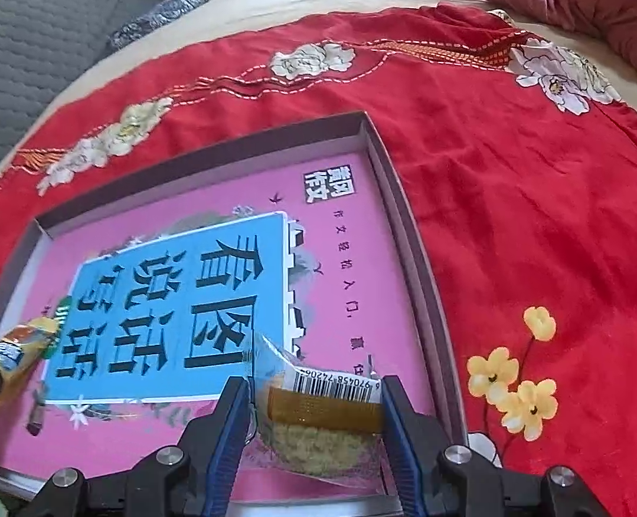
Question: Please give distance of the surface at (x=419, y=115) from the surface at (x=77, y=387).
Answer: I get 291 millimeters.

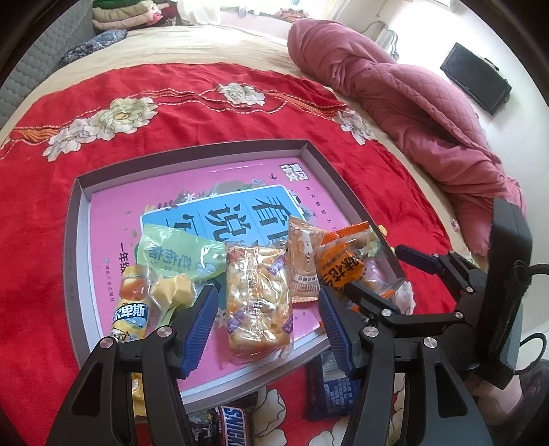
Question: Please give distance of the surface at (x=373, y=301) from the surface at (x=126, y=279).
Answer: I get 189 millimeters.

